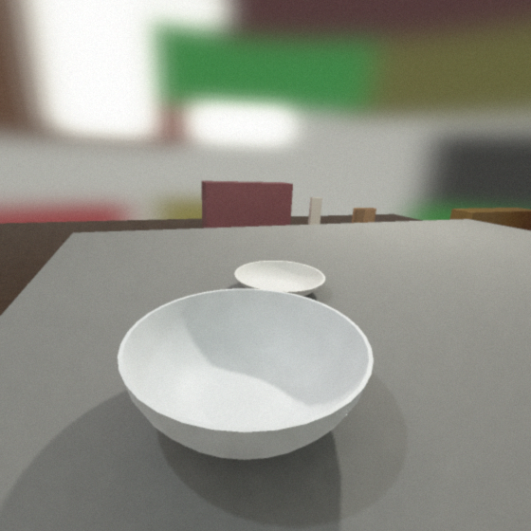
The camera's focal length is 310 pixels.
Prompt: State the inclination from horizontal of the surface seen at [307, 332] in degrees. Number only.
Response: 57

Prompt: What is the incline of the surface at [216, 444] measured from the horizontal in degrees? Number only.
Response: 72

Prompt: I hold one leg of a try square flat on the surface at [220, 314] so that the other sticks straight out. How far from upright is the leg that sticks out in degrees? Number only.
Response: 65

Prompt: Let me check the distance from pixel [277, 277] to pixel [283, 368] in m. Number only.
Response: 0.263

